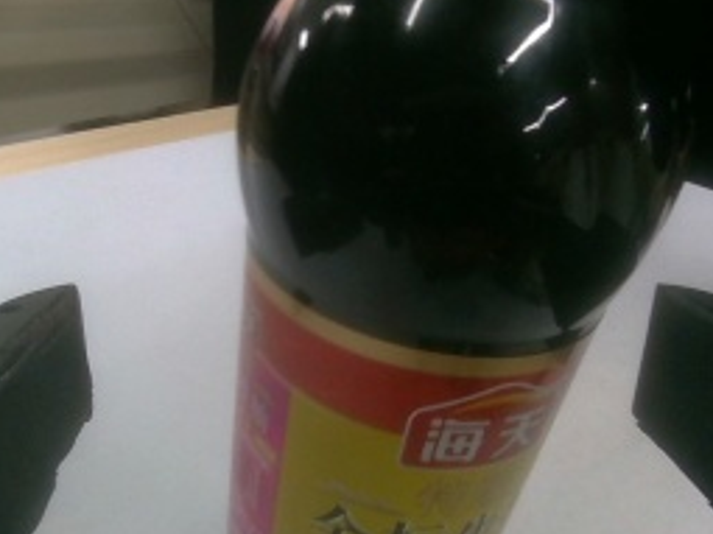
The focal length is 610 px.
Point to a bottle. (431,283)
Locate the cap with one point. I can't spot any cap.
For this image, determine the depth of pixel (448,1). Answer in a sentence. It's about 0.068 m away.
